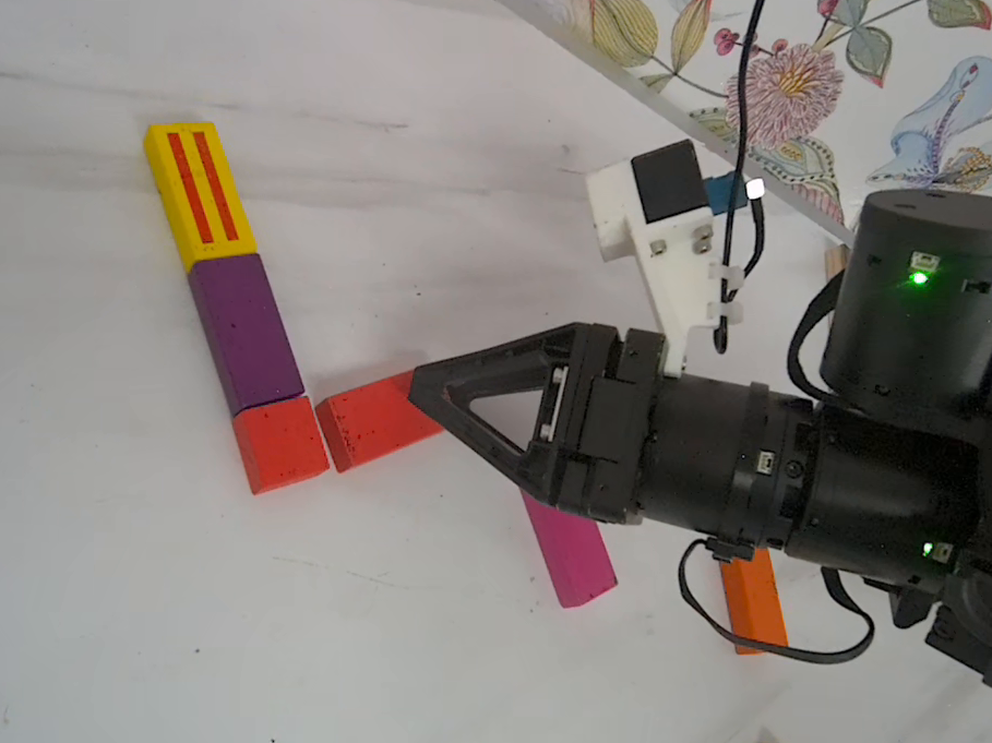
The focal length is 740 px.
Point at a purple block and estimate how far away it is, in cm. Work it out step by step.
Location: (228, 280)
Edge pixels: (221, 257), (268, 404)
Apparent span = sqrt((268 - 221)^2 + (404 - 257)^2) = 154 px
Actual span ≈ 6.0 cm
Depth = focal length * actual span / apparent span = 740 * 6.0 / 154 = 28.8 cm
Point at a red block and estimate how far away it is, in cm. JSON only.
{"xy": [373, 421], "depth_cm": 31.6}
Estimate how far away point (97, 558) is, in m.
0.260
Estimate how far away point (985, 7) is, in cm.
49.6
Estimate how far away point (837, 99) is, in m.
0.568
